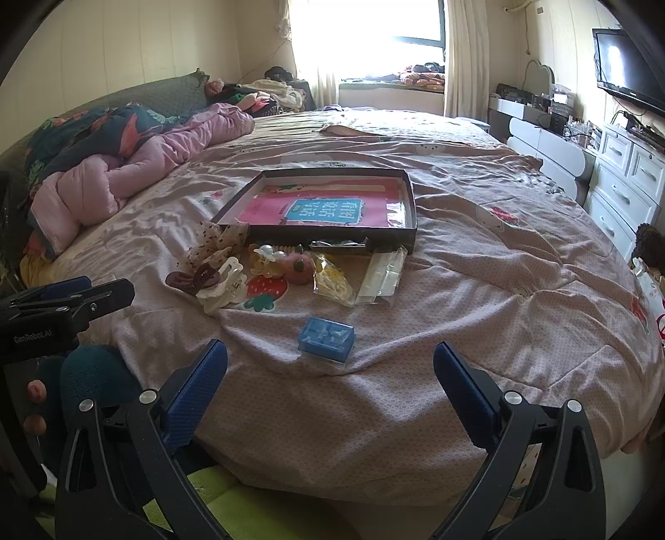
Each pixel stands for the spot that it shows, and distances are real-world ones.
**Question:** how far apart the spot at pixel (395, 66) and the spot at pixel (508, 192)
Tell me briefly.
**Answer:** ~2.850 m

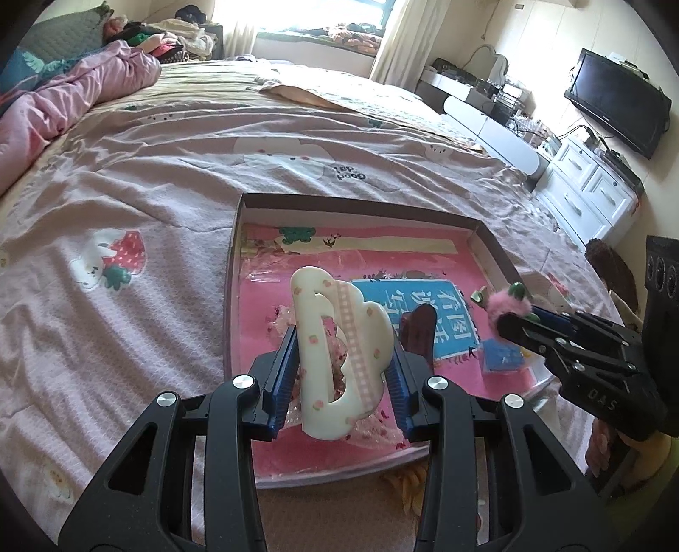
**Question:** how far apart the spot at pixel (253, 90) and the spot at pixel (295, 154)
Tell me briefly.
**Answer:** ~0.484 m

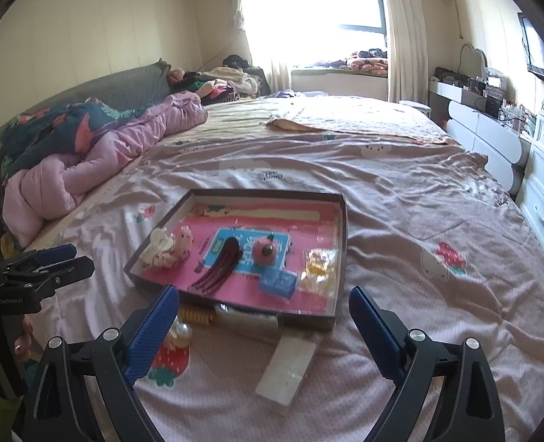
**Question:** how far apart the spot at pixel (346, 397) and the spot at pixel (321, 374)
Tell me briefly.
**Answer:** ~0.038 m

